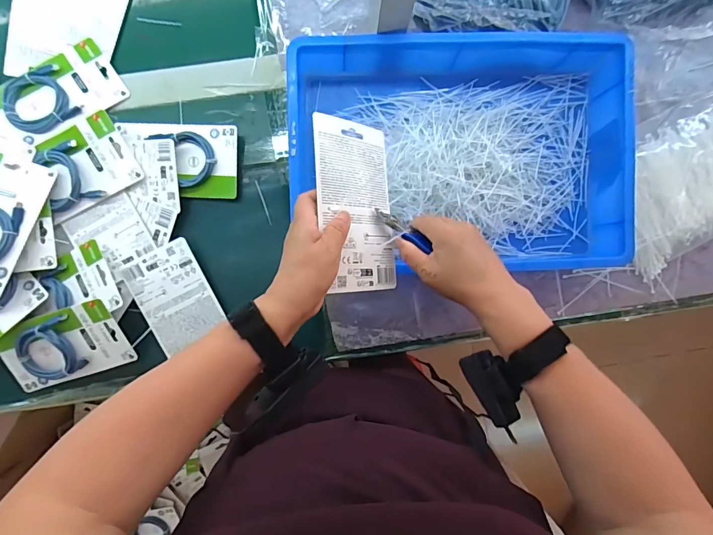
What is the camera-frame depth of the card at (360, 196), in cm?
42.1
